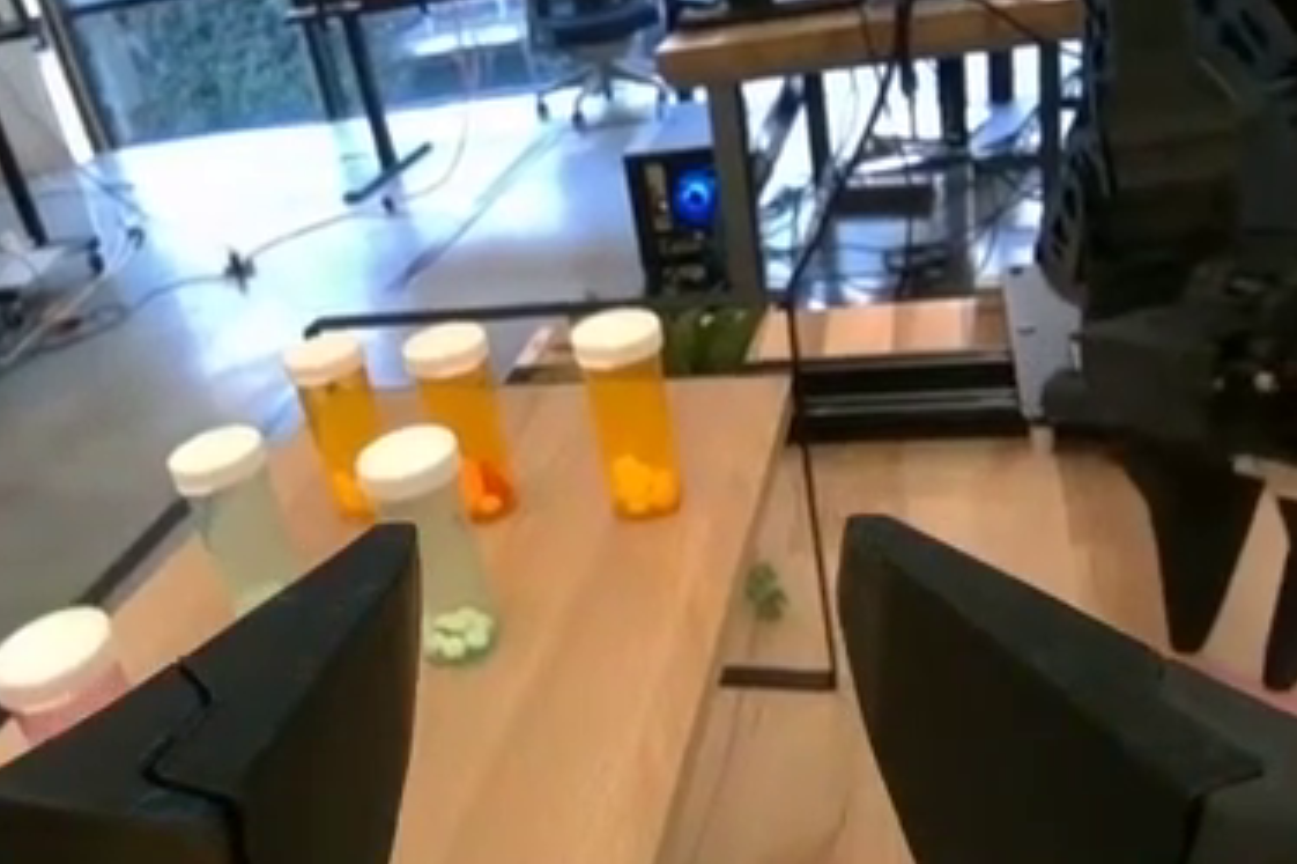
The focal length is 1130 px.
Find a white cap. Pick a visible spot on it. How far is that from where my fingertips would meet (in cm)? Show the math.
Where the fingertips would meet: pixel (629, 572), depth ≈ 11.0 cm
White cap: pixel (410, 463), depth ≈ 28.1 cm
Ahead = object depth − fingertip depth = 28.1 − 11.0 = 17.1 cm
Right of the fingertips ≈ -3.9 cm
Down from the fingertips ≈ 0.3 cm
Total distance = √(ahead² + right² + down²) = √(17.1² + (-3.9)² + 0.3²) = 17.5 cm
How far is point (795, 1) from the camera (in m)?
1.897
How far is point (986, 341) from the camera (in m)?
0.708
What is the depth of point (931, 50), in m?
1.757
